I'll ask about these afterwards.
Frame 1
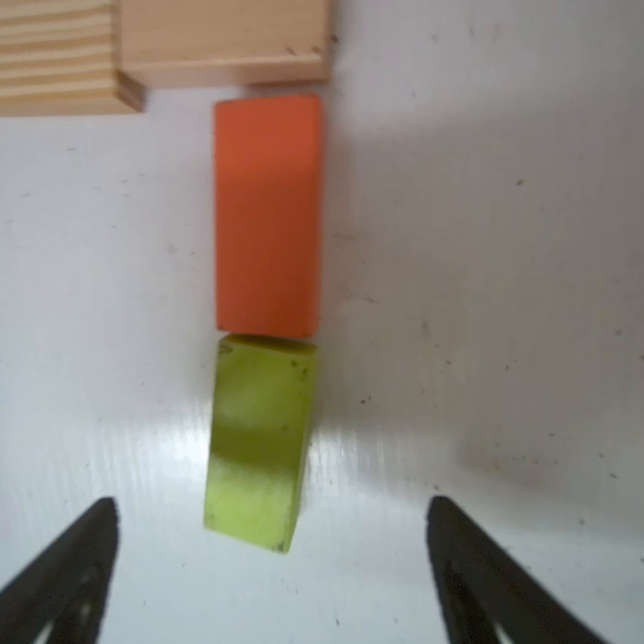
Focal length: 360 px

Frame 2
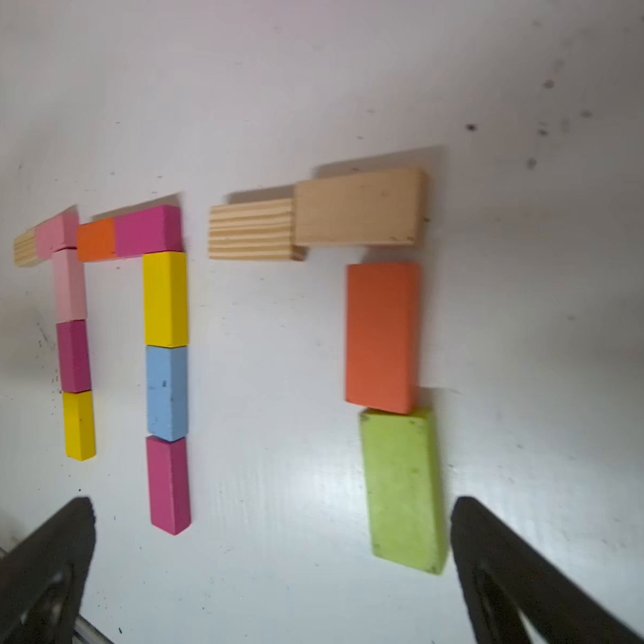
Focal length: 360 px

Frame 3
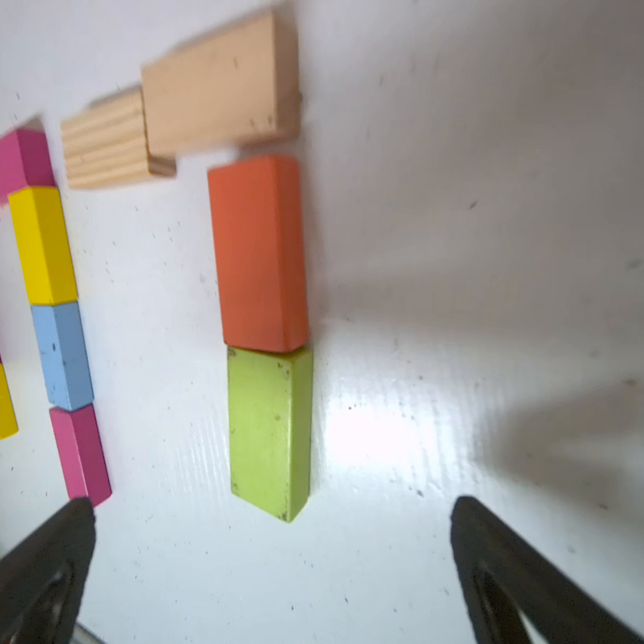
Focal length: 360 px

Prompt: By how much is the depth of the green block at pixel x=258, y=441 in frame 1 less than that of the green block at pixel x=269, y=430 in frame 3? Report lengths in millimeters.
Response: 20 mm.

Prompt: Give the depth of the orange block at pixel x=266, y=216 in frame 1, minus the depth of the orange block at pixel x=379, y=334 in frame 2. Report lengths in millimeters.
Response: -53 mm.

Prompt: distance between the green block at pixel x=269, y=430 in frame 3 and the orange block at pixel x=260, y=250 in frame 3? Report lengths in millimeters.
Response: 62 mm.

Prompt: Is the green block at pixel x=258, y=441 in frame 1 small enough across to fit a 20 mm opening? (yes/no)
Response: No.

